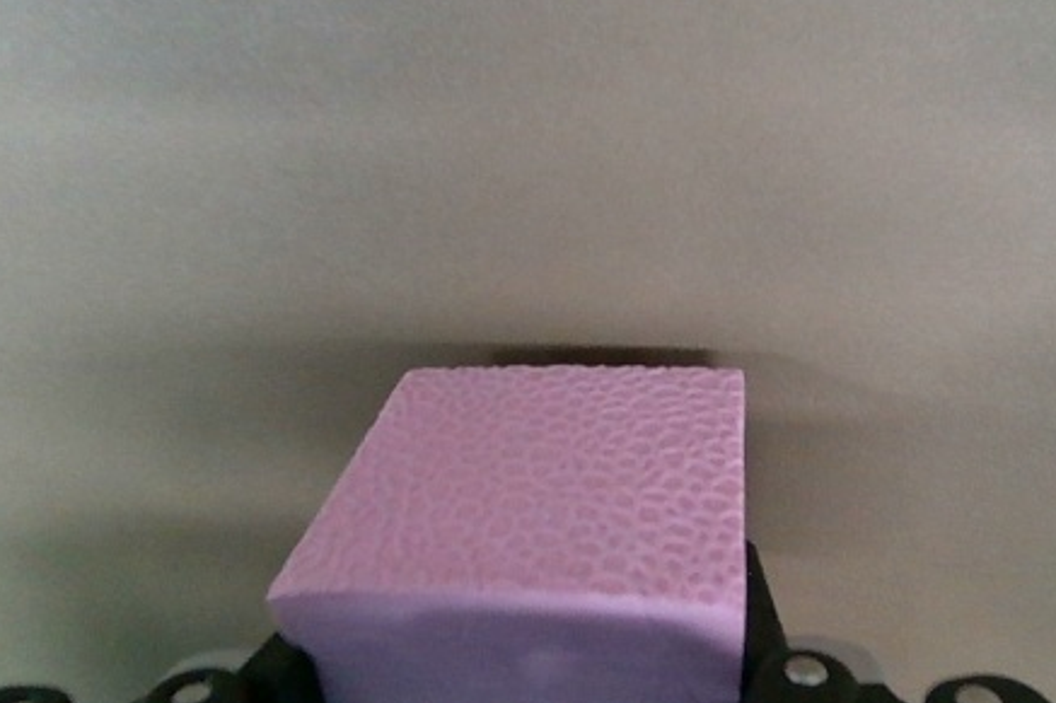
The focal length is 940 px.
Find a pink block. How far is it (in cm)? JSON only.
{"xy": [513, 588], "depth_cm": 11.5}
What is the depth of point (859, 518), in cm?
18.2
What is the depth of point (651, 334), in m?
0.175
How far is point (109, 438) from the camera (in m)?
0.207
